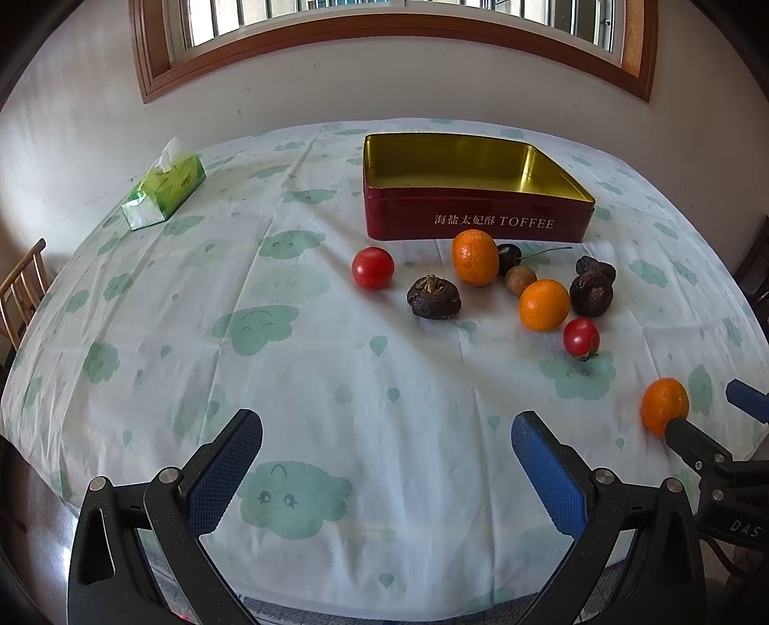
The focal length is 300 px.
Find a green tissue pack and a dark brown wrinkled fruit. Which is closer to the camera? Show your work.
Green tissue pack: pixel (172, 179), depth ≈ 31.9 cm
Dark brown wrinkled fruit: pixel (433, 298), depth ≈ 19.0 cm
Compare the depths: 19.0 < 31.9
Answer: dark brown wrinkled fruit
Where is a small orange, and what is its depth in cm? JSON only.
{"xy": [543, 306], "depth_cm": 17.5}
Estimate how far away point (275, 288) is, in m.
0.225
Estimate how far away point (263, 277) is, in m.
0.234
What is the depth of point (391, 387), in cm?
17.0
